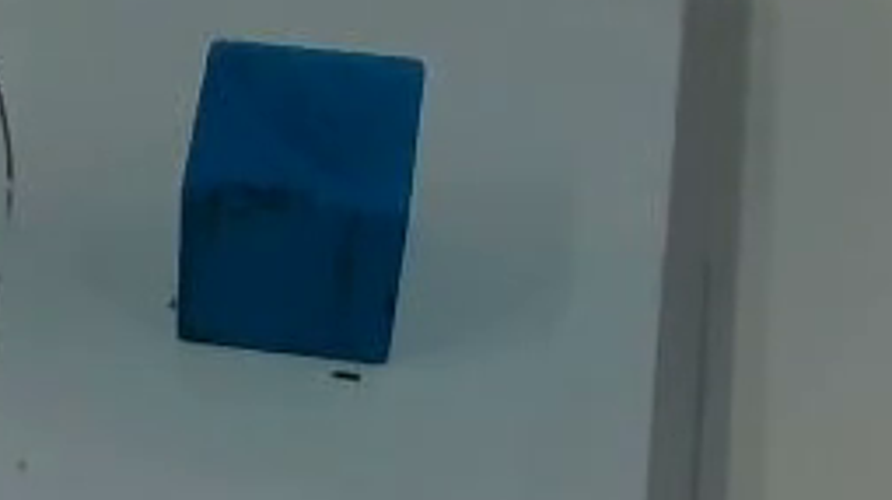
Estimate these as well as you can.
Q1. Ignore everything else; how wide is the blue cube? Report lengths in millimetres.
A1. 47 millimeters

Q2. The blue cube — depth? Report lengths in millimetres.
A2. 447 millimeters

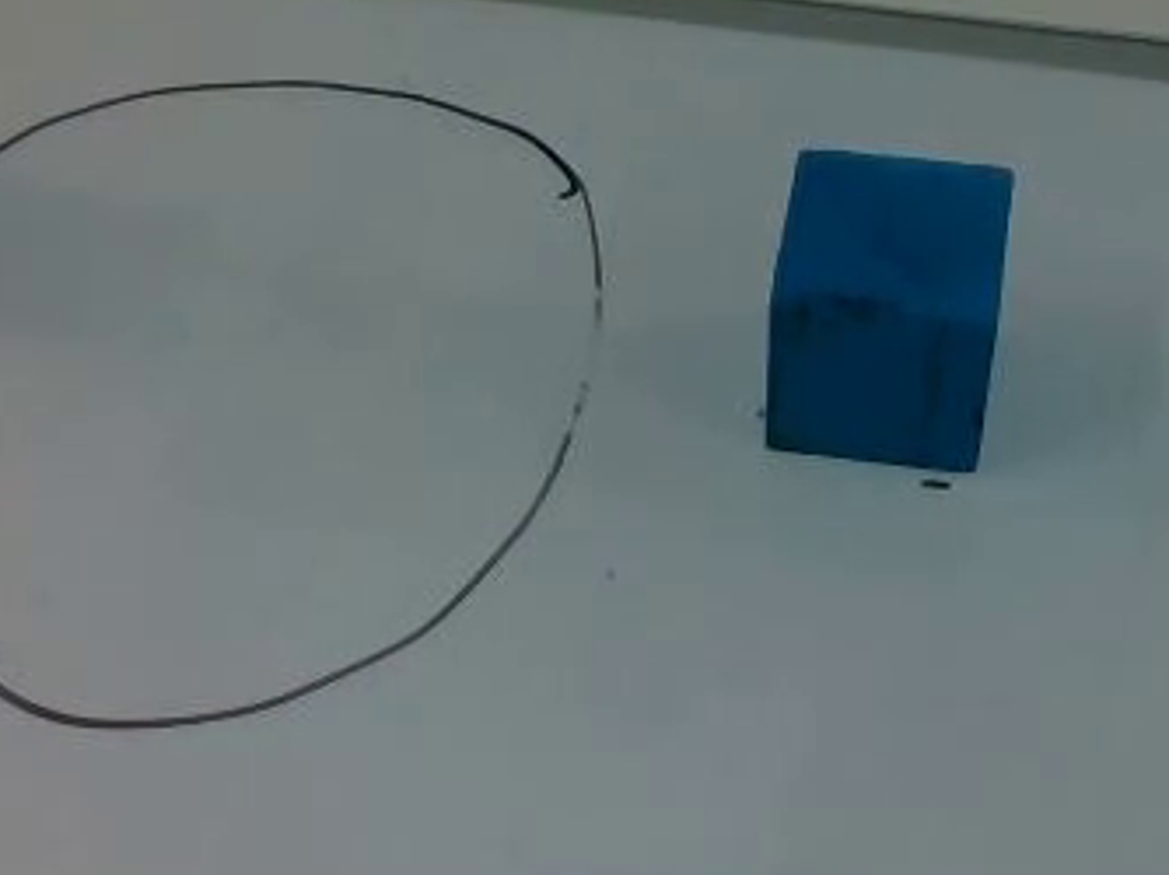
Q3. The blue cube — depth? Report lengths in millimetres.
A3. 447 millimeters

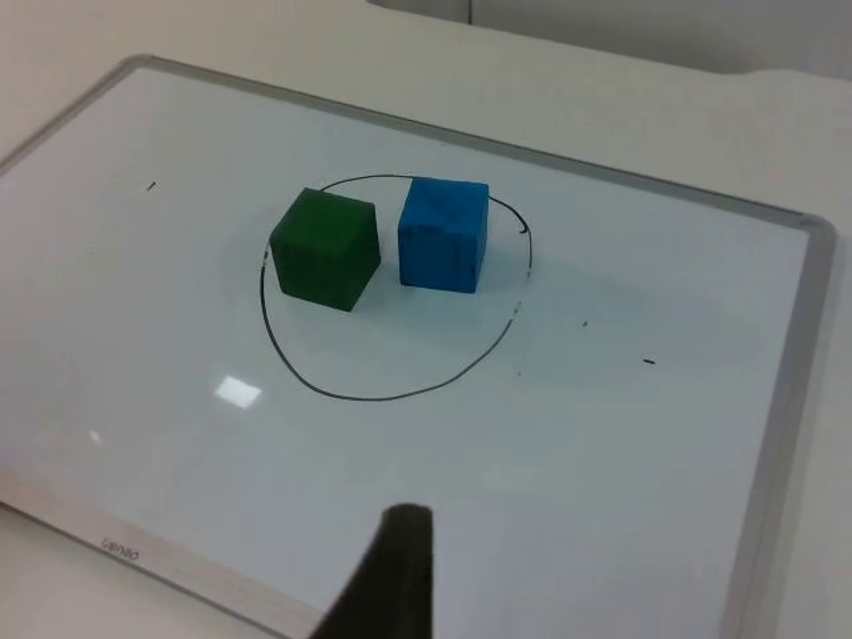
Q4. The blue cube near (442, 233) — depth? Report lengths in millimetres.
A4. 473 millimeters

